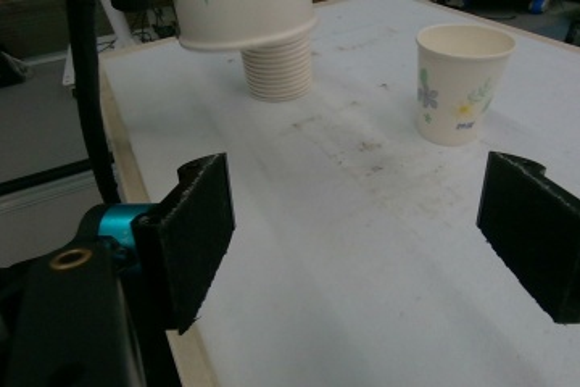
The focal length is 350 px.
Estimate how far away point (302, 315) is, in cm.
19.4
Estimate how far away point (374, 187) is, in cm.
26.7
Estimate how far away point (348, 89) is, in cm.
38.4
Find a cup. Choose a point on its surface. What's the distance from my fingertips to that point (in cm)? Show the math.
Where the fingertips would meet: pixel (356, 213), depth ≈ 11.2 cm
Cup: pixel (477, 42), depth ≈ 28.7 cm
Forward = object depth - fingertip depth = 28.7 - 11.2 = 17.5 cm
Right of the fingertips ≈ 11.4 cm
Down from the fingertips ≈ -13.0 cm
Total distance = √(forward² + right² + down²) = √(17.5² + 11.4² + (-13.0)²) = 24.6 cm
